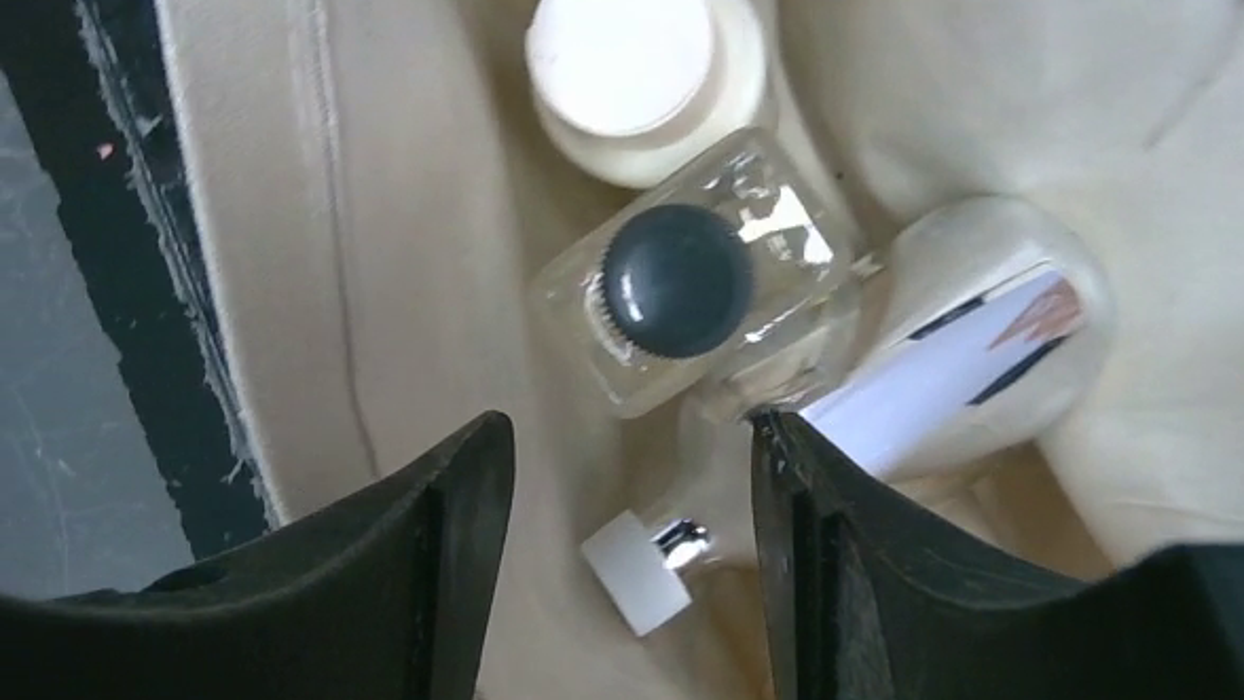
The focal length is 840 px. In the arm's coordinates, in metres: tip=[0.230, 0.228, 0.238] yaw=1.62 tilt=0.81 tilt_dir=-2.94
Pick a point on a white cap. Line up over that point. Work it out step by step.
White cap: pixel (623, 26)
Going straight down, the gripper lands at: (676, 379)
Error right in the image ≈ -0.014 m
Error up in the image ≈ 0.087 m
Image right, in the arm's axes = (cos(yaw), sin(yaw)) = (cos(1.62), sin(1.62)) = (-0.049, 0.999)
Image up, in the arm's axes = (-sin(yaw), cos(yaw)) = (-0.999, -0.049)
Move = error right × image right + error up × image up = -0.014 × (-0.049, 0.999) + 0.087 × (-0.999, -0.049) = (-0.086, -0.018) m
New position = tip + move = (0.230, 0.228) + (-0.086, -0.018) = (0.144, 0.210) m
Length of the move = √((-0.086)² + (-0.018)²) = 0.088 m
Lined up to begin with (within 0.02 m)? 0.088 ≥ 0.02, so no
